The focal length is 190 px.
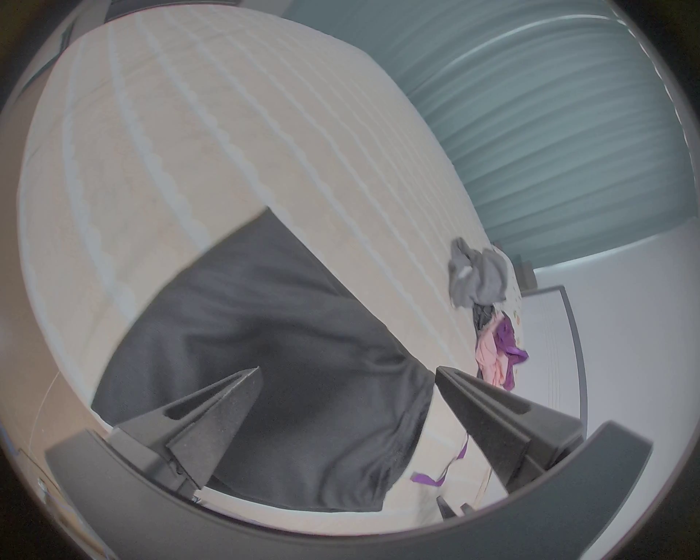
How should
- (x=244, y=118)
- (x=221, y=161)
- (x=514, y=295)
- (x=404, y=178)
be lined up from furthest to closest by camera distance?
(x=514, y=295), (x=404, y=178), (x=244, y=118), (x=221, y=161)

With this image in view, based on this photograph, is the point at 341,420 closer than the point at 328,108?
Yes

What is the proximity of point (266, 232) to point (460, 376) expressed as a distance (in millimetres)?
172

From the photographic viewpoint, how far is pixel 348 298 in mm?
199

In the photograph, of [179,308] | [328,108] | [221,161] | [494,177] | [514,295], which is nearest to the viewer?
[179,308]

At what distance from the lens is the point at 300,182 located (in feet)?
0.657

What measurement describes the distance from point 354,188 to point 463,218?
629mm

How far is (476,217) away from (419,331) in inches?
40.06

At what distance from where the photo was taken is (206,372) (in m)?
0.102

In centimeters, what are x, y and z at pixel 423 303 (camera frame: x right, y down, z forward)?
(12.8, 4.1, 31.2)

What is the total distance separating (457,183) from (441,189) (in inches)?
16.30

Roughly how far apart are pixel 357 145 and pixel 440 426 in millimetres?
547

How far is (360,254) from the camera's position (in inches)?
9.31

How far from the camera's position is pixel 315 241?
0.649 feet

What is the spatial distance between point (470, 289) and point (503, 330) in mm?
254

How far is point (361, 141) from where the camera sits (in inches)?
12.06

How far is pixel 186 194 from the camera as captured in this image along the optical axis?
12.1cm

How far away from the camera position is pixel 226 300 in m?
0.124

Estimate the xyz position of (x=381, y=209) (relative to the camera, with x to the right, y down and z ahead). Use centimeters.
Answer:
(5.2, -11.4, 29.1)

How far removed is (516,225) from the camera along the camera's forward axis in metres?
1.161

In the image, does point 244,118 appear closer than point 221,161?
No

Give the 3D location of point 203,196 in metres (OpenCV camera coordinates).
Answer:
(-0.126, -0.072, 0.130)

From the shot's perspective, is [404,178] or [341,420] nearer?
[341,420]
